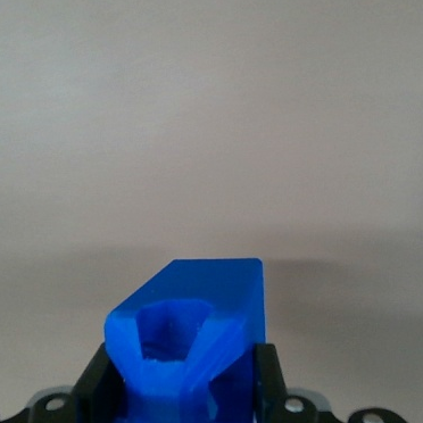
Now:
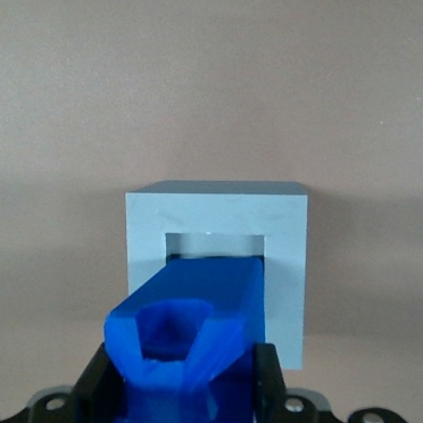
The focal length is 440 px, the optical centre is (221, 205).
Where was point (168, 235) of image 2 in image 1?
out of view
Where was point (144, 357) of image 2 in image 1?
moved
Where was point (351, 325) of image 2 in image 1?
out of view
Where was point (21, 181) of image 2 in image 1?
[377, 87]
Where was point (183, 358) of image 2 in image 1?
moved
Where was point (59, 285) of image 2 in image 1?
[403, 198]
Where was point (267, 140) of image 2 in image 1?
out of view
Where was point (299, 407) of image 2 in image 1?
on the gripper
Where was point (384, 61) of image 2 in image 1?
out of view
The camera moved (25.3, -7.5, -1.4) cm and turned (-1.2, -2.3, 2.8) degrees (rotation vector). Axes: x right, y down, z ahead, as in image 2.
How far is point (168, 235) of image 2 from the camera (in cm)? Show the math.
Same point in image 1: out of view, so can't triangulate
Estimated depth ≈ 22.0 cm
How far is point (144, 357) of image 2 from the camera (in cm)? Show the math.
Same point in image 1: it moved, so can't triangulate
Estimated depth ≈ 13.3 cm
